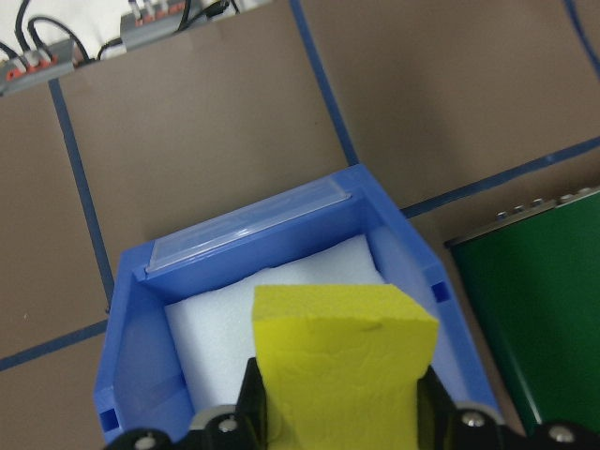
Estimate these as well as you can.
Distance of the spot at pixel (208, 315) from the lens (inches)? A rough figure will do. Close to 13 inches.
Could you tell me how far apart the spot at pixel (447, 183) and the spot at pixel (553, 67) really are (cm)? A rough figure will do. Straight line: 15 centimeters.
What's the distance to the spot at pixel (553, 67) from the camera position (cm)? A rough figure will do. Roughly 40 centimeters from the viewpoint.
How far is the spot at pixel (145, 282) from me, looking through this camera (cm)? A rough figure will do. Somewhere near 31 centimeters.
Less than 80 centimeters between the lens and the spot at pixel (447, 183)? Yes.
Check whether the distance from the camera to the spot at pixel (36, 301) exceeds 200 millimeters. Yes.
